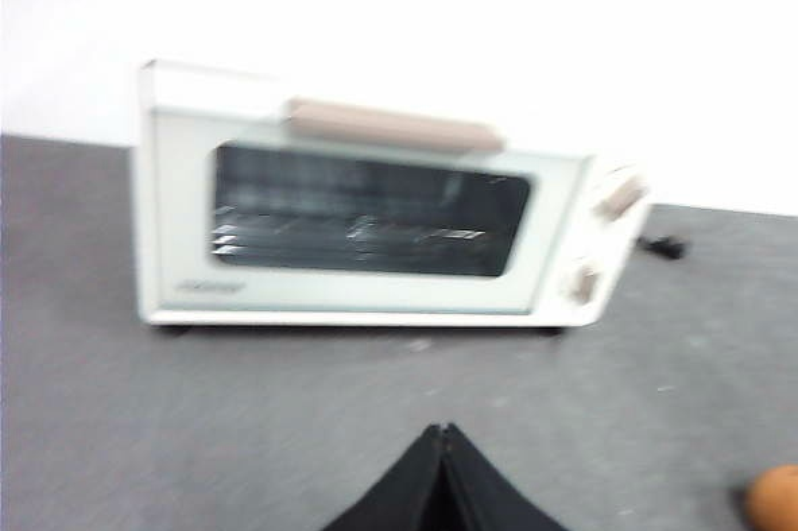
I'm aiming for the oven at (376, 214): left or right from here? That's left.
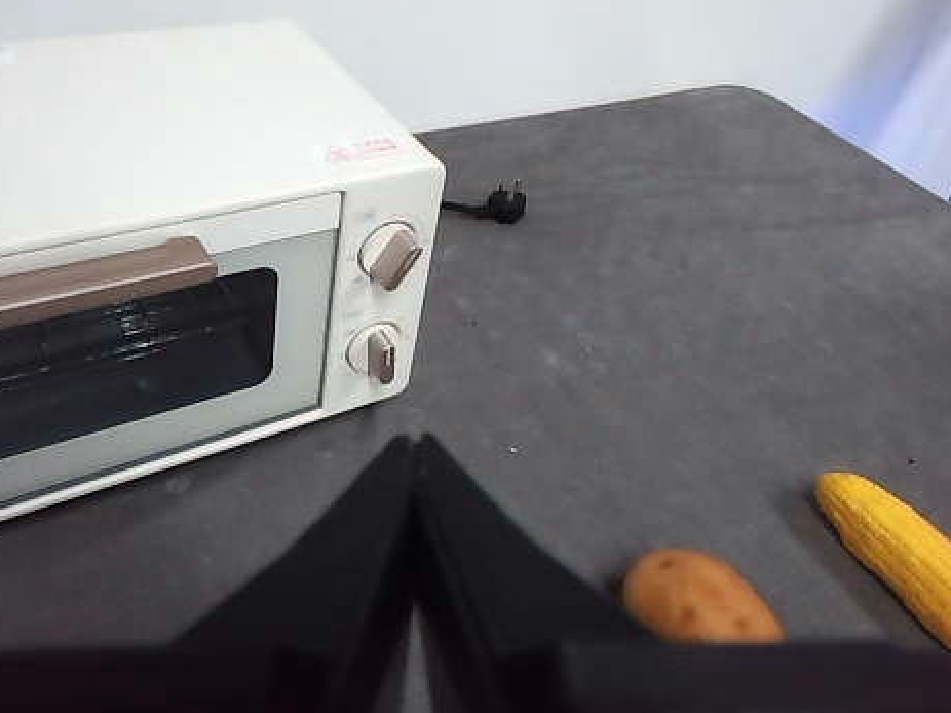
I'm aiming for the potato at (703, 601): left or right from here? That's right.
